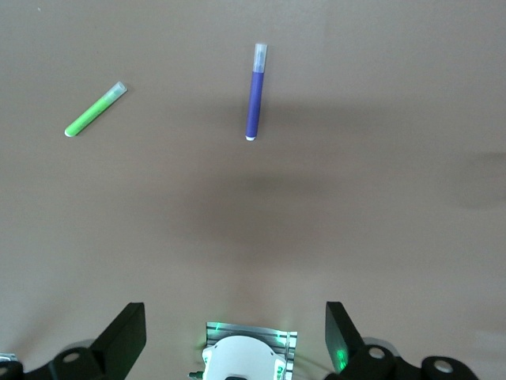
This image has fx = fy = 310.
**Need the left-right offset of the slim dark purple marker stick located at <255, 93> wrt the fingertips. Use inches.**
Close to 0.4 inches to the right.

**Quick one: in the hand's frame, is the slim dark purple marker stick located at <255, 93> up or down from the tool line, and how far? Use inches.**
You'd move 7.0 inches up.

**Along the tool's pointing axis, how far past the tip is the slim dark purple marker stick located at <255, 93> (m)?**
0.279 meters or so.

